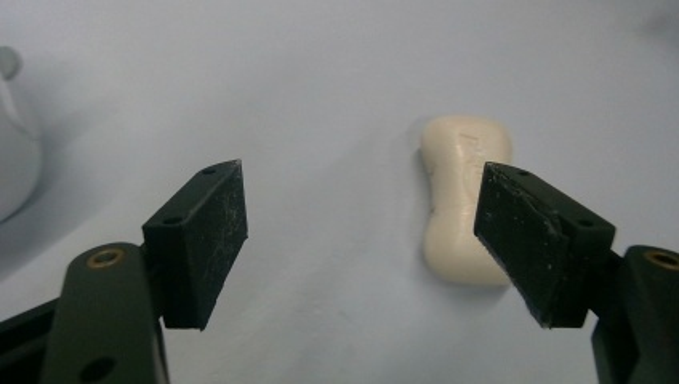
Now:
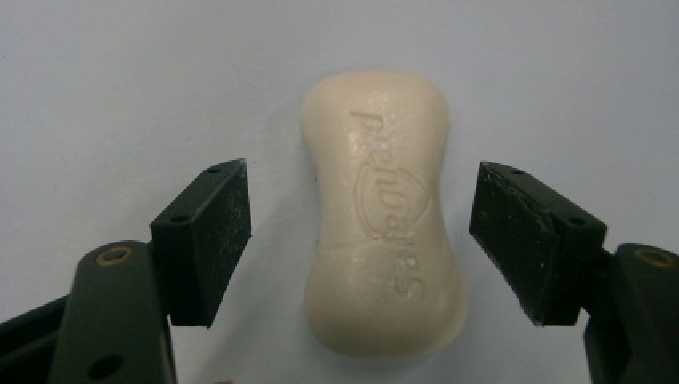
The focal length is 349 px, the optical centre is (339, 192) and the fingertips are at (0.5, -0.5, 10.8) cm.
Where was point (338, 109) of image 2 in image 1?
[451, 131]
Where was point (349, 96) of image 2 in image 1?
[457, 125]
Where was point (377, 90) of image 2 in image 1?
[473, 123]
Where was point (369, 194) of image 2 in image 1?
[472, 178]
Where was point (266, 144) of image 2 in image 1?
[390, 156]
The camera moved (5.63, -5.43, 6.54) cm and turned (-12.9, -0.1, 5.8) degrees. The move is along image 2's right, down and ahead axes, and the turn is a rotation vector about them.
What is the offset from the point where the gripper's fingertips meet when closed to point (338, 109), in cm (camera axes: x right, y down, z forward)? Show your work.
Match in image 1: (451, 131)
Lens distortion: small
With the camera's turn undone = (451, 131) rotated by (12.9, 0.1, -5.8) degrees = (448, 33)
Disparity in x = 448 − 338 = 110 px
Pixels from centre = 448 − 339 = 109 px
Depth = (focal length × move right − pixels from centre × move ahead) ÷ disparity = (349 × 5.63 − 109 × 6.54) ÷ 110 = (1964.87 − 712.86) ÷ 110 = 1252.01 ÷ 110 = 11.4 cm
Right of the camera = (x − centre x) × depth ÷ focal length = (338 − 339) × 11.4 ÷ 349 = 0.0 cm
Down from the camera = (y − centre y) × depth ÷ focal length = (109 − 192) × 11.4 ÷ 349 = -2.7 cm
From the fingertips = (right, down, depth) − fingertips = (0.0, -2.7, 11.4) − (0.5, -0.5, 10.8) = (-0.5, -2.2, 0.6) cm
Between the fingers? no
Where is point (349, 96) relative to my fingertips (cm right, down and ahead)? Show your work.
Match in image 1: (457, 125)
Lens distortion: small
With the camera's turn undone = (457, 125) rotated by (12.9, 0.1, -5.8) degrees = (455, 25)
Disparity in x = 455 − 349 = 106 px
Pixels from centre = 455 − 339 = 116 px
Depth = (focal length × move right − pixels from centre × move ahead) ÷ disparity = (349 × 5.63 − 116 × 6.54) ÷ 106 = (1964.87 − 758.64) ÷ 106 = 1206.23 ÷ 106 = 11.4 cm
Right of the camera = (x − centre x) × depth ÷ focal length = (349 − 339) × 11.4 ÷ 349 = 0.3 cm
Down from the camera = (y − centre y) × depth ÷ focal length = (96 − 192) × 11.4 ÷ 349 = -3.1 cm
From the fingertips = (right, down, depth) − fingertips = (0.3, -3.1, 11.4) − (0.5, -0.5, 10.8) = (-0.2, -2.6, 0.6) cm
Between the fingers? no
